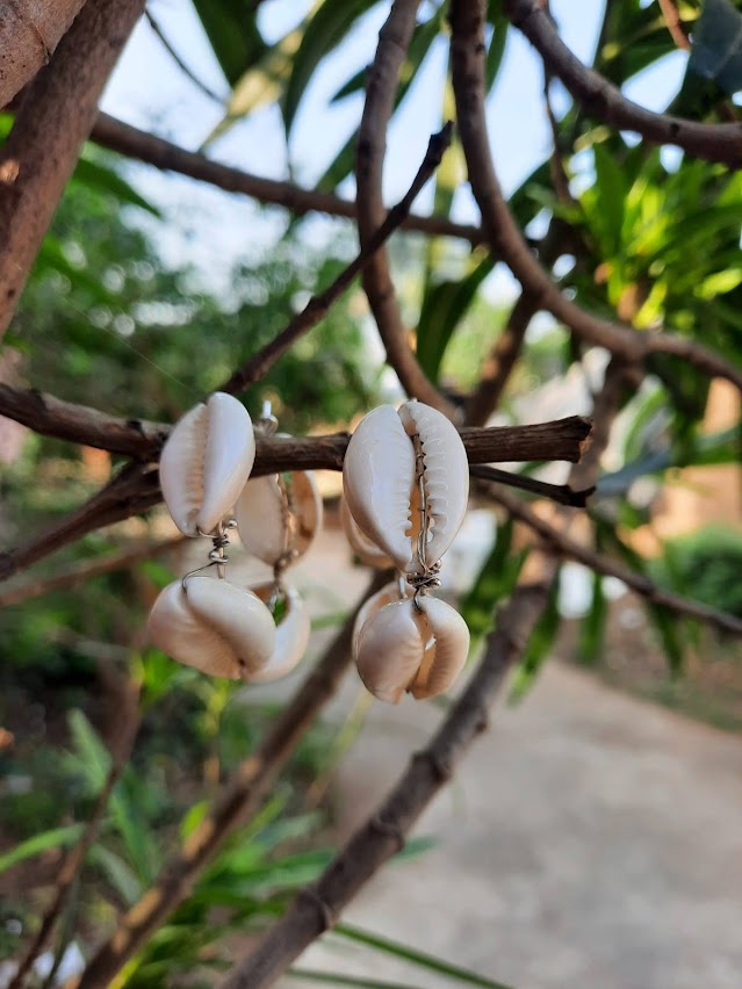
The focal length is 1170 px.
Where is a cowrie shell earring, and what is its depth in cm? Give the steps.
Location: (415, 538)
Edges: (405, 403), (415, 695)
Size in the image = sqrt((415 - 405)^2 + (695 - 403)^2) = 292 px
Real size ≈ 4.3 cm
Depth = focal length * real size / size in the image = 1170 * 4.3 / 292 = 17.2 cm
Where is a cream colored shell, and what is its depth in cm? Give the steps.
Location: (397, 482)
Edges: (400, 408), (413, 571)
Size in the image = sqrt((413 - 400)^2 + (571 - 408)^2) = 164 px
Real size ≈ 2.4 cm
Depth = focal length * real size / size in the image = 1170 * 2.4 / 164 = 17.1 cm
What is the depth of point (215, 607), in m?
0.178
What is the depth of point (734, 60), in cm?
22.3
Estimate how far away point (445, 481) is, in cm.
17.2
